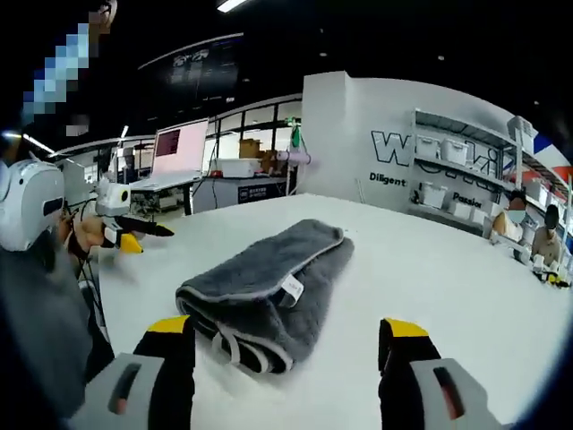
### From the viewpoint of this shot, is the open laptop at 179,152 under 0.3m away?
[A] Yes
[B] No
B

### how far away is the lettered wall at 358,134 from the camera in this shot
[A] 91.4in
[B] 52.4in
A

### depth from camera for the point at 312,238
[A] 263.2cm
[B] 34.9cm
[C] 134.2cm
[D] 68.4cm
B

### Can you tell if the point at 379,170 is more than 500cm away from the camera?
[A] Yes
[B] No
B

